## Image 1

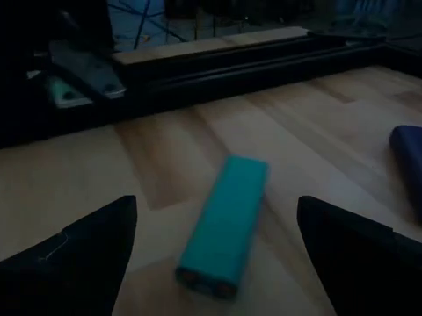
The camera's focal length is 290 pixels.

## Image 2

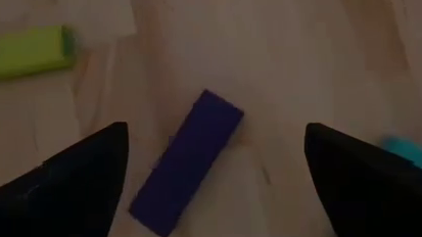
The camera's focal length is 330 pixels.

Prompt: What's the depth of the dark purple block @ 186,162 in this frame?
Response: 0.169 m

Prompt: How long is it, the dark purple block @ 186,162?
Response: 0.075 m

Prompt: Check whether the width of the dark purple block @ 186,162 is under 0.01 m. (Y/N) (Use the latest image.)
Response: N

